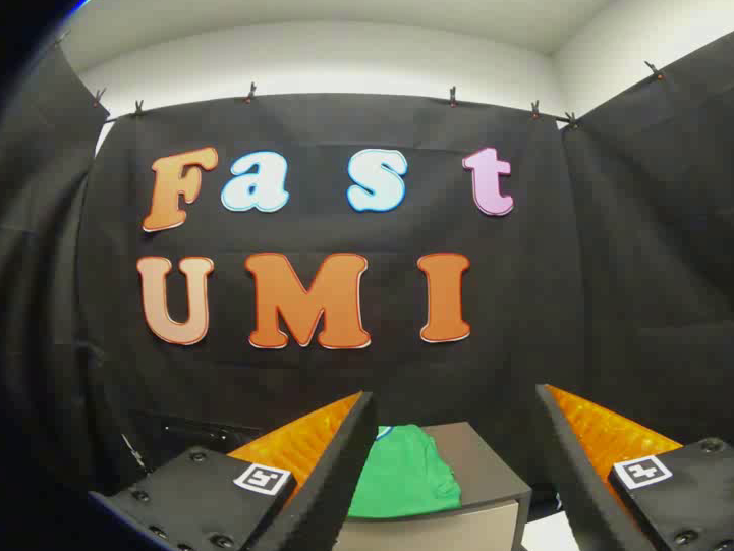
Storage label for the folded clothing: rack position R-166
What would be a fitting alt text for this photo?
A wide-angle view from a two-jawed gripper facing a dark curtained booth decorated with large colorful letters.

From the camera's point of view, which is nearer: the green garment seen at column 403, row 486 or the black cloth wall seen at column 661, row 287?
The green garment

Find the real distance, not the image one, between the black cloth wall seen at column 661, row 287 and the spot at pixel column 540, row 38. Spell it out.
Two hundred seventeen centimetres

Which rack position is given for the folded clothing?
Rack position R-166

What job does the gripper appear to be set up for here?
It seems to be about to handle the piece of cloth on the box-like surface in front of it.

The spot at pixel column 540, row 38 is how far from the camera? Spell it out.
One hundred fifty-five centimetres

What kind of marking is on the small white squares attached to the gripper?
Each has a black-and-white blocky pattern, like a fiducial marker.

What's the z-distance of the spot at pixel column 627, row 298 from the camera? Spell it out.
Ninety-one centimetres

